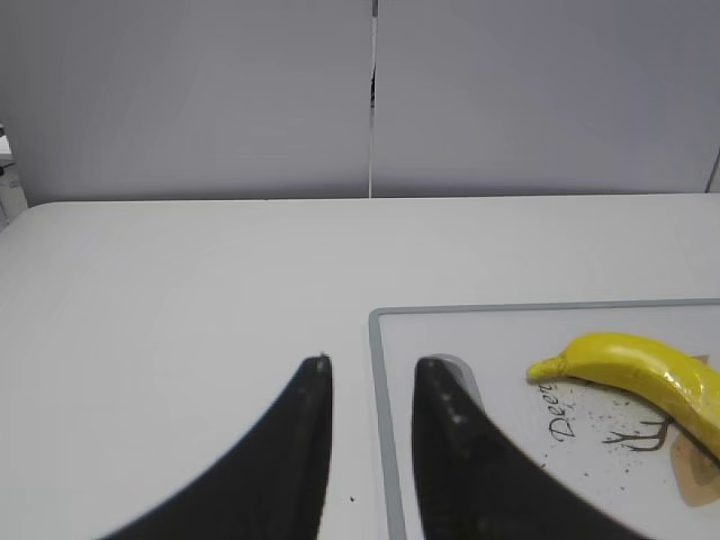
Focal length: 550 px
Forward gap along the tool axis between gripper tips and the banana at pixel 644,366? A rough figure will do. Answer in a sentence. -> To be level with the banana at pixel 644,366, the gripper must still advance 19 centimetres.
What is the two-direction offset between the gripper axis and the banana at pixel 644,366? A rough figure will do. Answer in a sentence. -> Aligning the claw with the banana at pixel 644,366 in the end effector's frame takes 17 centimetres right and 11 centimetres down.
